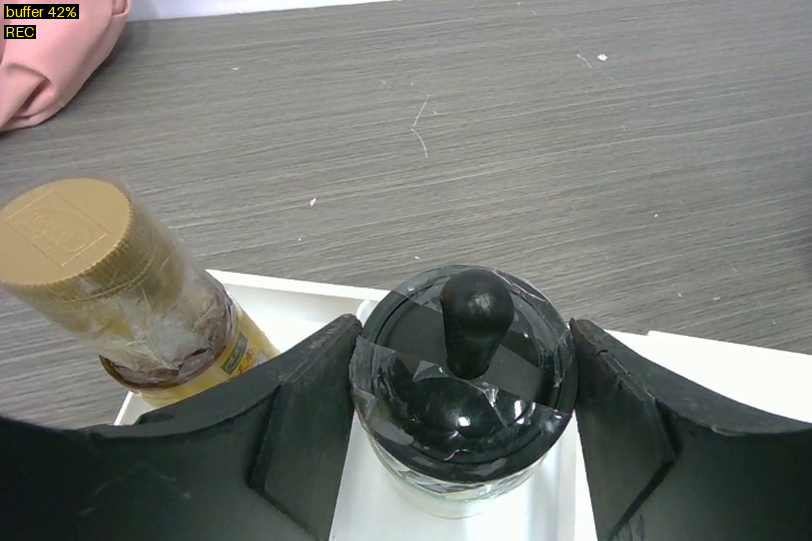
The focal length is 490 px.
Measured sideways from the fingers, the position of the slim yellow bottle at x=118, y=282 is 72 mm to the left.
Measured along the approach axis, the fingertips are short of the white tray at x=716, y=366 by 30 mm.
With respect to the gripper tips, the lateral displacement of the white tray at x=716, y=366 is 117 mm to the right.
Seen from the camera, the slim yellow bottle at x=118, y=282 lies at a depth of 102 mm.
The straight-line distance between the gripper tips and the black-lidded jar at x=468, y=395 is 29 mm.
